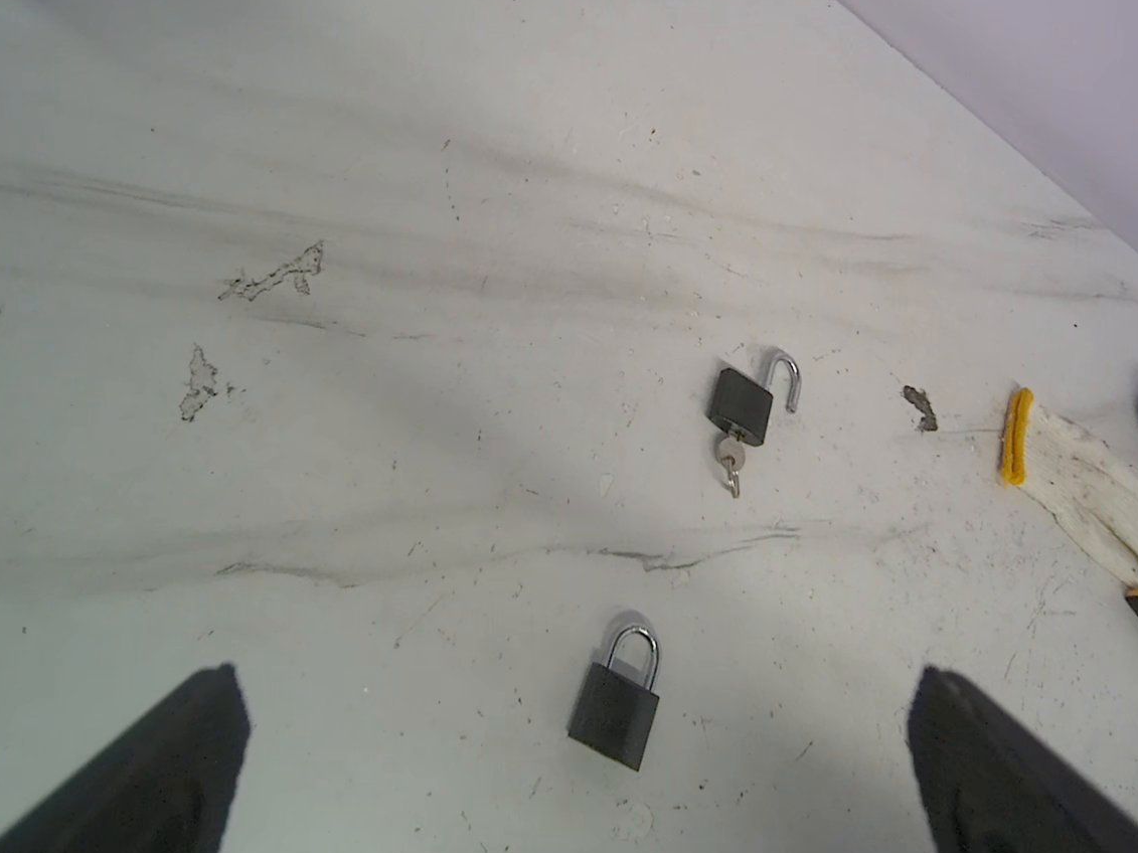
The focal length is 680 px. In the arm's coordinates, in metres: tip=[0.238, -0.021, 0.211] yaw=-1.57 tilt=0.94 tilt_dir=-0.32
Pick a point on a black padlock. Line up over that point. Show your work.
Black padlock: at (612, 719)
Where the gripper would land: (368, 672)
Error right in the image ≈ 0.097 m
Error up in the image ≈ -0.018 m
Image right, in the arm's axes = (cos(yaw), sin(yaw)) = (cos(-1.57), sin(-1.57)) = (0.001, -1.000)
Image up, in the arm's axes = (-sin(yaw), cos(yaw)) = (1.000, 0.001)
Move = error right · image right + error up · image up = 0.097 · (0.001, -1.000) + (-0.018) · (1.000, 0.001) = (-0.018, -0.097) m
Goal = tip + move = (0.238, -0.021) + (-0.018, -0.097) = (0.220, -0.118) m
Distance to move = √((-0.018)² + (-0.097)²) = 0.099 m
Lined up before moving (within 0.02 m)? 0.099 ≥ 0.02, so no
